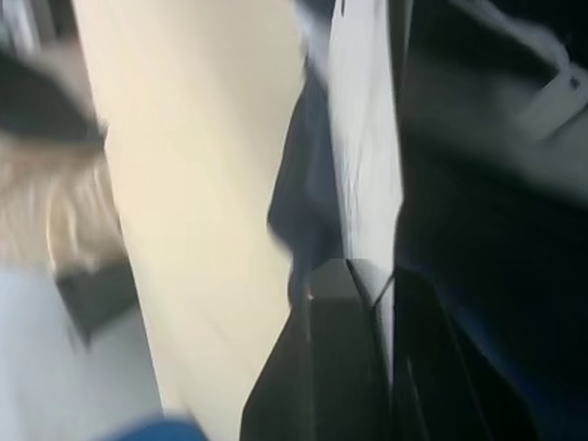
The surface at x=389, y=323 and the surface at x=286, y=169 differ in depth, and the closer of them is the surface at x=389, y=323.
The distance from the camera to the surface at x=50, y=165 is 839 millimeters.
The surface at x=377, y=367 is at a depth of 67 millimeters.
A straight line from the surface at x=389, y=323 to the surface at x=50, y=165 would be 854 millimeters long.
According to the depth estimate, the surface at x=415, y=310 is 70 millimeters from the camera.
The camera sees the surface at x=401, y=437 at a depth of 62 millimeters.
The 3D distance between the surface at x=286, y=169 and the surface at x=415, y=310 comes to 144 millimeters.
